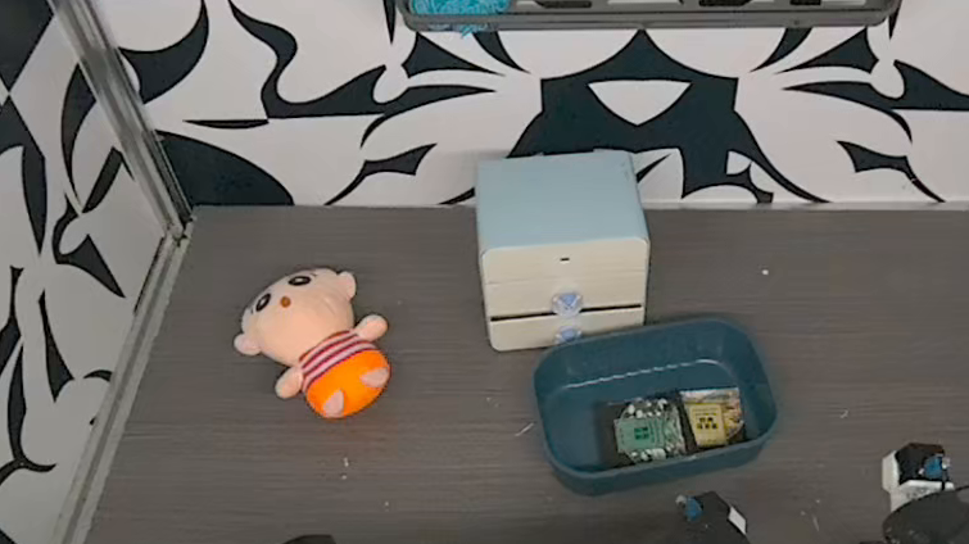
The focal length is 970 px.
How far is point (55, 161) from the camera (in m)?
1.02
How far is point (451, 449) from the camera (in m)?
1.01
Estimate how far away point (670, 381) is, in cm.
105.7
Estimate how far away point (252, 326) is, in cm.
102.8
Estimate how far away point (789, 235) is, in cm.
123.2
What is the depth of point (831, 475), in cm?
99.8
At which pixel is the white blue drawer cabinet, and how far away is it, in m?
(565, 238), 0.986 m
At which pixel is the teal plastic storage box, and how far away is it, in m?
(674, 395), 1.042 m
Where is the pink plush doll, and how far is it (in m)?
(308, 322), 1.020 m
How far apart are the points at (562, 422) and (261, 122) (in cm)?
52.3
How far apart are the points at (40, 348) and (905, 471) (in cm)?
84.2
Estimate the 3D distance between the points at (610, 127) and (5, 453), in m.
0.73
